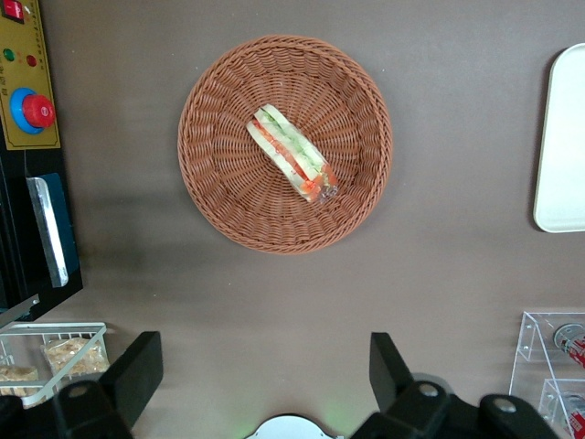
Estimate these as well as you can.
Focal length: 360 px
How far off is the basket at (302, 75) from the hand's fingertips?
42 centimeters
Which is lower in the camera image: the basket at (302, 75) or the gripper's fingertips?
the gripper's fingertips
